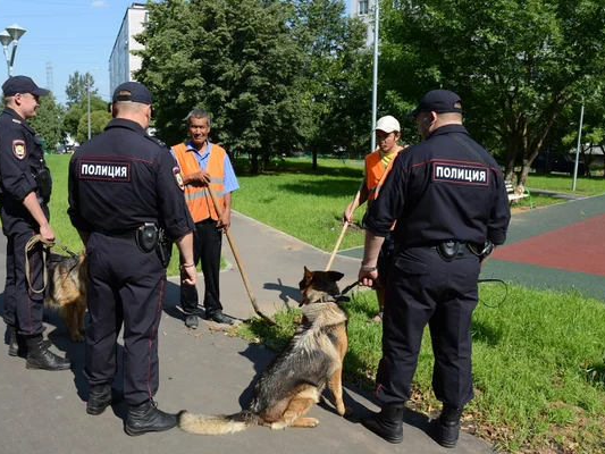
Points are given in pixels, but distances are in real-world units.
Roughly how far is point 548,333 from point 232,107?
20.7 meters

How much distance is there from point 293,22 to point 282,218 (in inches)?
931

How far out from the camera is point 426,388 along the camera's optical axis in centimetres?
387

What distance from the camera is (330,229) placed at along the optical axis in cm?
1088

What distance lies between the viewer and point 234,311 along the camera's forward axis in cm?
565

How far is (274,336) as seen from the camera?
16.1ft

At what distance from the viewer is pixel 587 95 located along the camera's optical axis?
15.3 m

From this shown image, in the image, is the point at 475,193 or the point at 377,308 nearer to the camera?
the point at 475,193

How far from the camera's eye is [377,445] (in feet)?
10.4

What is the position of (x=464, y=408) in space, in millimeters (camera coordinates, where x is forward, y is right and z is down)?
(3619, 1185, 1322)

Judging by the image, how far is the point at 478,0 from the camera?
15.1m

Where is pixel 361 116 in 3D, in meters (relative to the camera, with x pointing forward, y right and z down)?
(30.45, 3.62, -6.78)

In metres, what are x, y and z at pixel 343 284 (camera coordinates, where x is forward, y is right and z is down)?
(6.78, 0.56, 0.78)

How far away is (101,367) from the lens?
3346 mm

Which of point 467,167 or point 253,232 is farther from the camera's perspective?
point 253,232

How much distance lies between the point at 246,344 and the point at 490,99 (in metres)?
15.1

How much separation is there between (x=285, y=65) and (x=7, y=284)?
2188cm

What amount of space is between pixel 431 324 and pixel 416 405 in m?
0.89

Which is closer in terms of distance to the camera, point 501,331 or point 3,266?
point 501,331

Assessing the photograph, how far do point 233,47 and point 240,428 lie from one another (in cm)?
2363

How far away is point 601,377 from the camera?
403 cm

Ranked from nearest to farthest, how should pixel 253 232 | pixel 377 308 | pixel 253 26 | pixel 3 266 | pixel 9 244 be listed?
1. pixel 9 244
2. pixel 377 308
3. pixel 3 266
4. pixel 253 232
5. pixel 253 26

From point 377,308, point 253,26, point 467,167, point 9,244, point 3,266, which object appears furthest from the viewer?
point 253,26
